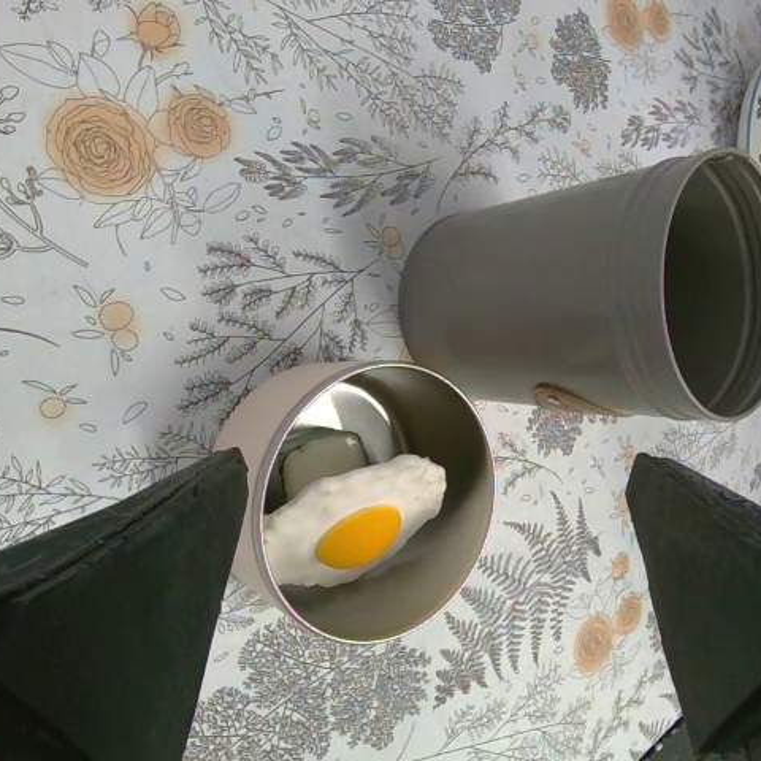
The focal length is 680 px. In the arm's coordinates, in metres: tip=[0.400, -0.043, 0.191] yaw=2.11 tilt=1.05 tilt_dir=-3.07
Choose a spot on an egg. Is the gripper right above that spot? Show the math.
Egg: at (346, 523)
Spot straight below the gripper: (183, 435)
Offset right in the picture ≈ 0.051 m
Offset up in the picture ≈ -0.035 m
Picture right, in the arm's axes = (cos(yaw), sin(yaw)) = (cos(2.11), sin(2.11)) = (-0.513, 0.858)
Picture up, in the arm's axes = (-sin(yaw), cos(yaw)) = (-0.858, -0.513)
Move = offset right × picture right + offset up × picture up = 0.051 × (-0.513, 0.858) + (-0.035) × (-0.858, -0.513) = (0.004, 0.062) m
Goal = tip + move = (0.400, -0.043) + (0.004, 0.062) = (0.404, 0.019) m
Length of the move = √(0.004² + 0.062²) = 0.062 m
Lined up (within 0.02 m)? 0.062 ≥ 0.02, so no
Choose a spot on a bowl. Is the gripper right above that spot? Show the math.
Bowl: at (384, 400)
Spot straight below the gripper: (183, 435)
Offset right in the picture ≈ 0.094 m
Offset up in the picture ≈ 0.015 m
Picture right, in the arm's axes = (cos(yaw), sin(yaw)) = (cos(2.11), sin(2.11)) = (-0.513, 0.858)
Picture up, in the arm's axes = (-sin(yaw), cos(yaw)) = (-0.858, -0.513)
Move = offset right × picture right + offset up × picture up = 0.094 × (-0.513, 0.858) + 0.015 × (-0.858, -0.513) = (-0.061, 0.073) m
Goal = tip + move = (0.400, -0.043) + (-0.061, 0.073) = (0.339, 0.030) m
Length of the move = √((-0.061)² + 0.073²) = 0.095 m
Lined up (within 0.02 m)? 0.095 ≥ 0.02, so no
